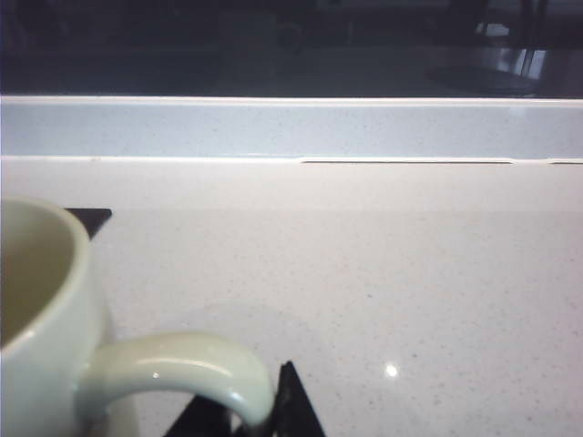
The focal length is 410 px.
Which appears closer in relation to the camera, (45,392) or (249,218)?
(45,392)

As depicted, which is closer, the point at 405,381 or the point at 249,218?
the point at 405,381

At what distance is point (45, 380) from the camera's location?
0.075 metres

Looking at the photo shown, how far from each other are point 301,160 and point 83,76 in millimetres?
208

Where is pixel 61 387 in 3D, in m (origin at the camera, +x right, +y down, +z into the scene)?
(-0.044, 0.032, 0.077)

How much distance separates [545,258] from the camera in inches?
10.06

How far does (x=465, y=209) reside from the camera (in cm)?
31.0

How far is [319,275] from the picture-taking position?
234mm

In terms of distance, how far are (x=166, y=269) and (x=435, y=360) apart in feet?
0.493

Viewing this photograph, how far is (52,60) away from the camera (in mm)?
365

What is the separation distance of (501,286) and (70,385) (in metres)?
0.216

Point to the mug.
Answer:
(55, 319)

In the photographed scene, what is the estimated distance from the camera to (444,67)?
0.374 m

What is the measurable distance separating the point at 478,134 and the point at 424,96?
0.060 metres

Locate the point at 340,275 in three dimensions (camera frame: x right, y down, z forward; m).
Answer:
(0.025, 0.033, 0.235)

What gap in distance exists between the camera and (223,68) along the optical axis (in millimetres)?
370

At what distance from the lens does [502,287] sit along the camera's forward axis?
0.228 meters
